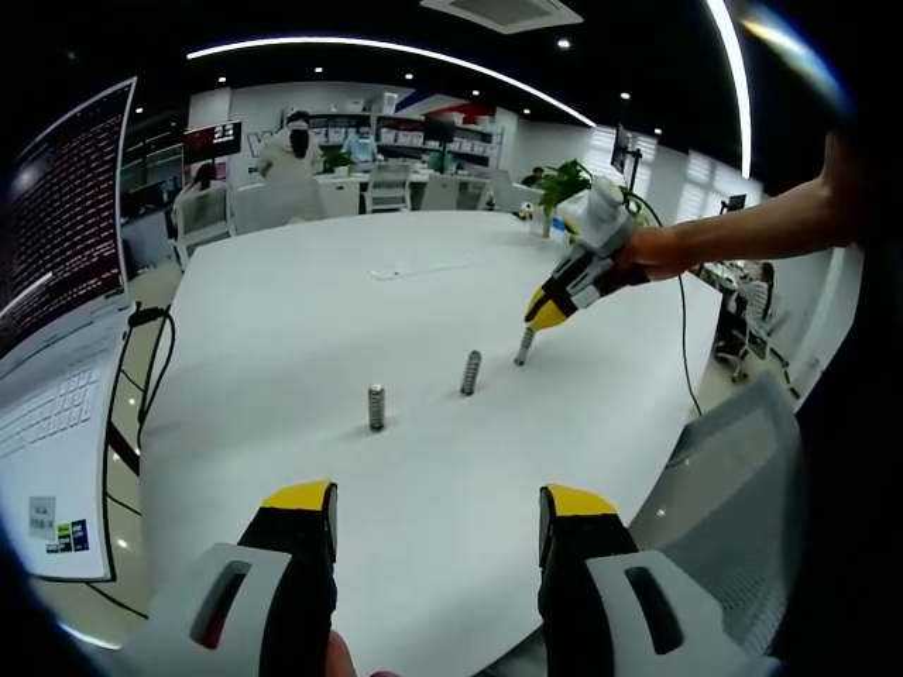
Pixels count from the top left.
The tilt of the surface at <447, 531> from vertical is 90 deg.
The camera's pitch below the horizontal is 34 deg.
